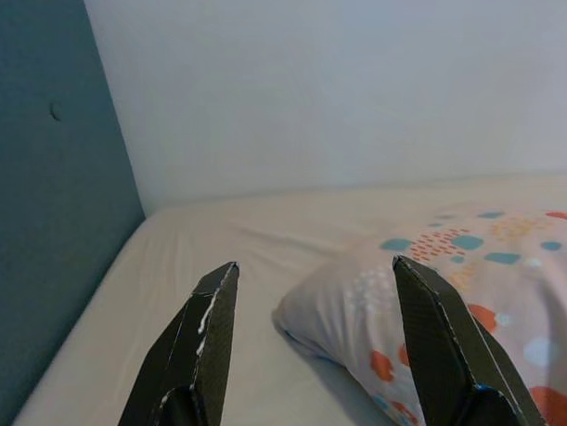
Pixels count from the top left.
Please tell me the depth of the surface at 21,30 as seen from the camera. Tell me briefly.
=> The distance between the lens and the surface at 21,30 is 50.7 centimeters.
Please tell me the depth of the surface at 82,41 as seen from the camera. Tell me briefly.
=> The distance between the lens and the surface at 82,41 is 68.8 centimeters.
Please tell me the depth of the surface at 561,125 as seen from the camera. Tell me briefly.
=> The distance between the lens and the surface at 561,125 is 88.7 centimeters.
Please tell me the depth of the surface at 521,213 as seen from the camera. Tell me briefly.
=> The distance between the lens and the surface at 521,213 is 45.4 centimeters.
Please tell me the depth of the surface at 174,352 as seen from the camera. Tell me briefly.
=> The distance between the lens and the surface at 174,352 is 7.5 centimeters.
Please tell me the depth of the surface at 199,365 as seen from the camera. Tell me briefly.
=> The distance between the lens and the surface at 199,365 is 7.3 centimeters.
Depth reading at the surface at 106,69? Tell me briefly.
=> Relative to the camera, the surface at 106,69 sits at a depth of 76.2 centimeters.
